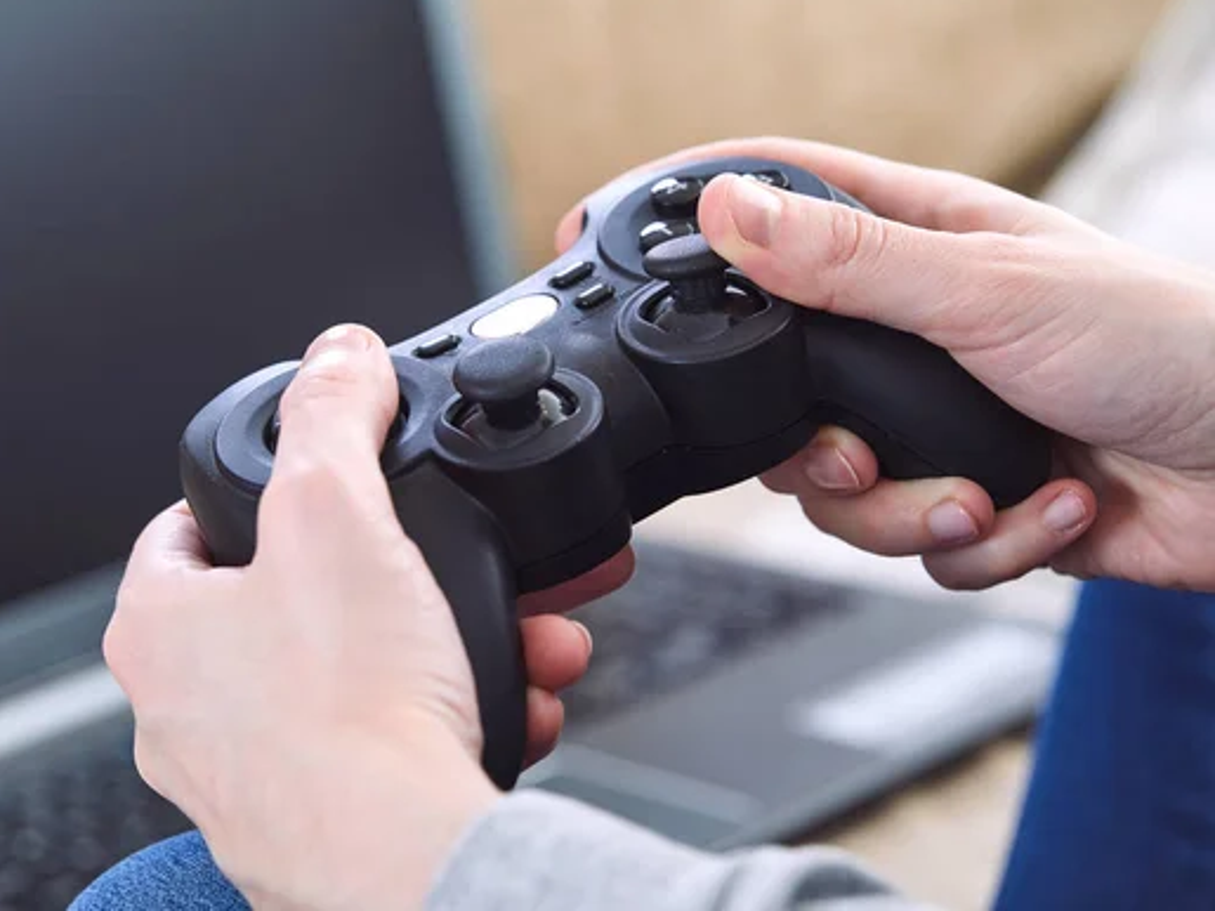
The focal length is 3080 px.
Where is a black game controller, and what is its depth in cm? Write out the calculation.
Position in the image: (614, 414)
Opposite edges: (196, 513), (940, 350)
Apparent size = sqrt((940 - 196)^2 + (513 - 350)^2) = 762 px
True size: about 13.0 cm
Depth = focal length * true size / apparent size = 3080 * 13.0 / 762 = 52.5 cm
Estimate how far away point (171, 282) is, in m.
0.778
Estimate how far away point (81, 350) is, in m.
0.765
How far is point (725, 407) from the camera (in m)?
0.527
